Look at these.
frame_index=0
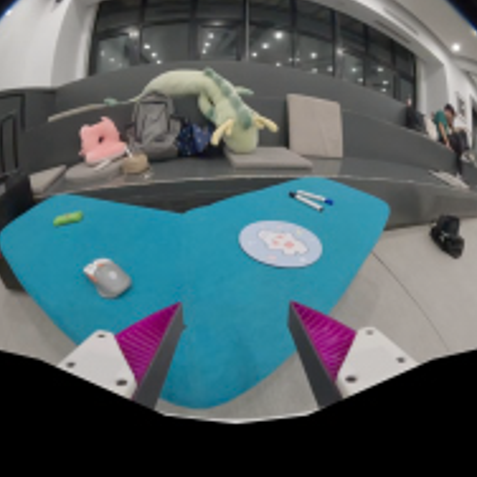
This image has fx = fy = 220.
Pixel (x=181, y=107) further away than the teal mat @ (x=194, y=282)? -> Yes.
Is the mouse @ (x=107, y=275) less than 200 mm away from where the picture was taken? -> No.
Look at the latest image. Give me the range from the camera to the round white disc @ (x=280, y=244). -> Maybe 518 mm.
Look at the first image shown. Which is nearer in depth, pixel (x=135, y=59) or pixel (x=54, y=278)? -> Pixel (x=54, y=278), by the look of it.
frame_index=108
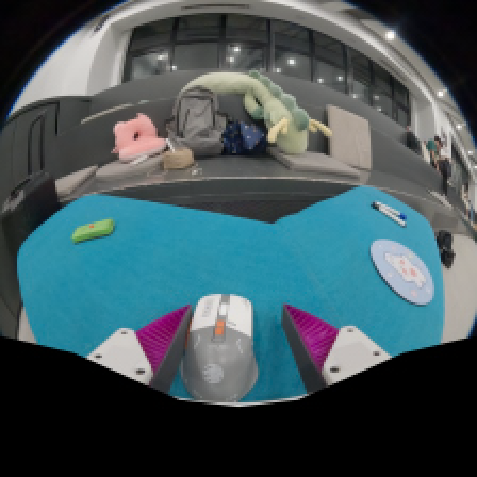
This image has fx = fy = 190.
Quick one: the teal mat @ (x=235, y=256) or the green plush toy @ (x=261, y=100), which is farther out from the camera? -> It's the green plush toy.
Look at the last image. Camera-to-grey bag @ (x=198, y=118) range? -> About 844 mm from the camera.
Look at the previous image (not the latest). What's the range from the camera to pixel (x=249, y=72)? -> The camera is 1615 mm from pixel (x=249, y=72).
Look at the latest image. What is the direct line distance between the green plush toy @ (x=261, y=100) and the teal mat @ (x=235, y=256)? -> About 1027 mm apart.
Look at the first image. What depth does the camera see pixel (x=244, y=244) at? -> Pixel (x=244, y=244) sits about 513 mm away.
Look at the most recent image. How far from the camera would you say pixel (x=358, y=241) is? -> Close to 332 mm.
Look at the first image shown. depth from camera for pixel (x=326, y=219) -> Somewhere near 648 mm.
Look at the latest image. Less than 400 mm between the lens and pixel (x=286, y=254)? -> Yes.
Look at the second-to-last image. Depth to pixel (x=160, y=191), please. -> That's 926 mm.
